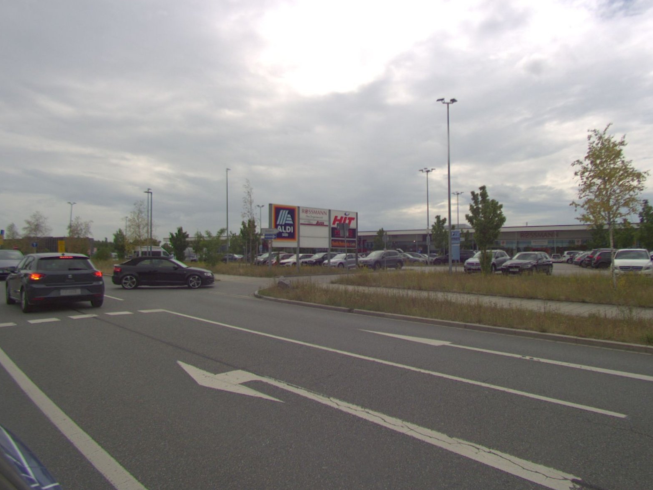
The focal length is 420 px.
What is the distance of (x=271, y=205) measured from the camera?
27.5m

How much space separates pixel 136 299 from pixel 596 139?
16.2m

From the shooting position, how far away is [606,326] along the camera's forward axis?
8815 millimetres

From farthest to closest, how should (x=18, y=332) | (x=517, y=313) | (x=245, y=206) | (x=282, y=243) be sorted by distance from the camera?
(x=245, y=206) > (x=282, y=243) > (x=517, y=313) > (x=18, y=332)

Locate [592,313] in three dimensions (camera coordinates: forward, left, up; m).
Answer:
(9.96, -6.54, -1.65)

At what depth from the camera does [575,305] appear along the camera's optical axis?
11967 millimetres

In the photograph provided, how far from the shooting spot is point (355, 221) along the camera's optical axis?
32.4 meters

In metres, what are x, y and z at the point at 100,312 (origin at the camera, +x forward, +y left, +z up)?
(10.63, 5.56, -1.62)

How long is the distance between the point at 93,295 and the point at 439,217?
43658 millimetres

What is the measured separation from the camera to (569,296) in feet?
42.0

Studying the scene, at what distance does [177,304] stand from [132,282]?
6477 millimetres

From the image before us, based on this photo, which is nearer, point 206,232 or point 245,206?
point 245,206

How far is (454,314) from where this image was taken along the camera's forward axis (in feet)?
36.3

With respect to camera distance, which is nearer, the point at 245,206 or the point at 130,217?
the point at 245,206

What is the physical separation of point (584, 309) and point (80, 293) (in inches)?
518

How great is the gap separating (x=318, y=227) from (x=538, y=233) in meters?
60.9

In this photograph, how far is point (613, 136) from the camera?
1291 centimetres

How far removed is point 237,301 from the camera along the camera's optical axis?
14.2 metres

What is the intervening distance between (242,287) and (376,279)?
6285 millimetres

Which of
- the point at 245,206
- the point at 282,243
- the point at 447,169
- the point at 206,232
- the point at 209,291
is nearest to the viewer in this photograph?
the point at 209,291

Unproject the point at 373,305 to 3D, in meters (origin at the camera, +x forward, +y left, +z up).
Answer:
(11.19, -1.28, -1.58)

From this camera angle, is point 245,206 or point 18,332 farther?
point 245,206

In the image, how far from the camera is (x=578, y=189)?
569 inches
